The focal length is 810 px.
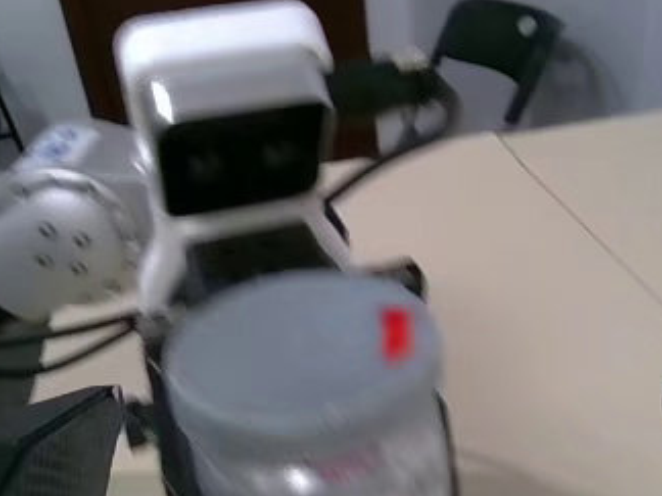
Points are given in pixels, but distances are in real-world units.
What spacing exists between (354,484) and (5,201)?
0.650ft

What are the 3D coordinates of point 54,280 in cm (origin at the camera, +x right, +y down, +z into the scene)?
(-9.5, 1.1, 27.9)

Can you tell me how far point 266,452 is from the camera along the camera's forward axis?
0.395 ft

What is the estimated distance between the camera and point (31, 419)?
0.263 ft

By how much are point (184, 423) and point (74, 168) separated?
165 mm

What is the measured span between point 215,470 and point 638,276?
433 mm

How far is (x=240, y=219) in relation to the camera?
0.208m

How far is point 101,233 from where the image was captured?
10.76 inches

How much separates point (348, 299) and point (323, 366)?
19mm

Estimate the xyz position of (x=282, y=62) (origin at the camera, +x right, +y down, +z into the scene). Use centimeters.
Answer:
(-1.0, -3.9, 17.7)

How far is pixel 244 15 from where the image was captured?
18.2 centimetres

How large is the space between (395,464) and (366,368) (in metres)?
0.016

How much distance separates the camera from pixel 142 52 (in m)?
0.176

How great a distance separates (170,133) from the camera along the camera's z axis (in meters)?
0.175

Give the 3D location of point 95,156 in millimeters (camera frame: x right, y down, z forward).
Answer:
(-80, -31, 279)

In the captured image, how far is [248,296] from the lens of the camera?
15.1 cm

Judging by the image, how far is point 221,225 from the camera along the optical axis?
20.9 centimetres
